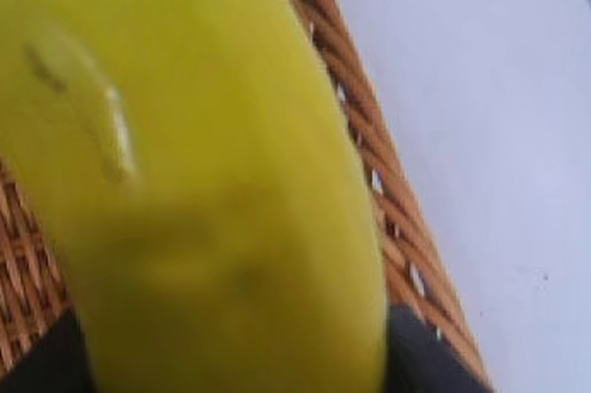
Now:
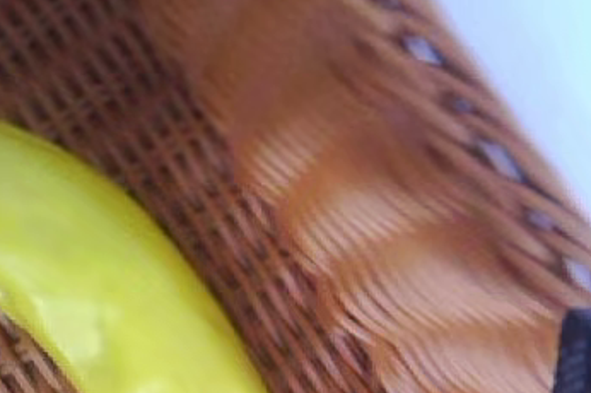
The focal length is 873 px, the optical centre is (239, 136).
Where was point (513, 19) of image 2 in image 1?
[445, 170]
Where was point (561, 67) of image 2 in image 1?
[471, 221]
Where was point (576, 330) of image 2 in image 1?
on the gripper
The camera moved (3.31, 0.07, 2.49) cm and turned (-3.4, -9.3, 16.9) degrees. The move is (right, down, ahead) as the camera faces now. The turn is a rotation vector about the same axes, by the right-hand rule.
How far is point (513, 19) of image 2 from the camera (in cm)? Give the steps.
In image 1: (445, 170)
Lens distortion: small
Corrected for the turn = (445, 170) rotated by (3.4, 9.3, -16.9) degrees = (594, 33)
Parallax in x = 594 - 513 = 81 px
Pixels from centre = 594 - 239 = 355 px
Depth = (focal length * move right - pixels from centre * move ahead) / parallax = (873 * 3.31 - 355 * 2.49) / 81 = (2889.63 - 883.95) / 81 = 2005.68 / 81 = 24.8 cm
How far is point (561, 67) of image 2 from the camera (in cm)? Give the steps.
In image 1: (471, 221)
Lens distortion: small
Corrected for the turn = (471, 221) rotated by (3.4, 9.3, -16.9) degrees = (637, 76)
Parallax in x = 637 - 561 = 76 px
Pixels from centre = 637 - 239 = 398 px
Depth = (focal length * move right - pixels from centre * move ahead) / parallax = (873 * 3.31 - 398 * 2.49) / 76 = (2889.63 - 991.02) / 76 = 1898.61 / 76 = 25.0 cm
